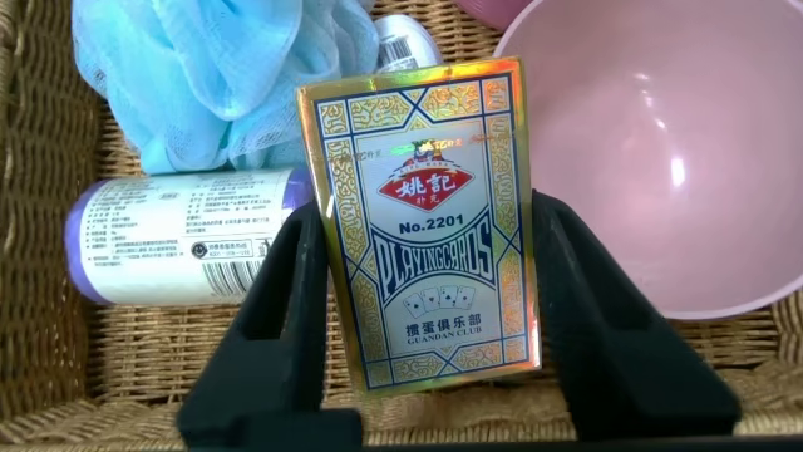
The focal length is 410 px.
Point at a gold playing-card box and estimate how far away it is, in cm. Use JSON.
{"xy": [427, 232], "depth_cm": 11.0}
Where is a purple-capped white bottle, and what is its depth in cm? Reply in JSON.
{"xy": [176, 239], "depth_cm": 17.9}
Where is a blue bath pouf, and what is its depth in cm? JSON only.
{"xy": [221, 75], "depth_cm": 15.1}
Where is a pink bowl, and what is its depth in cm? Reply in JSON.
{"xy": [678, 150], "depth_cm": 21.4}
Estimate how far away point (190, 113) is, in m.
0.158
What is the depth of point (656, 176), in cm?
21.6
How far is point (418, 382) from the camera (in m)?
0.120
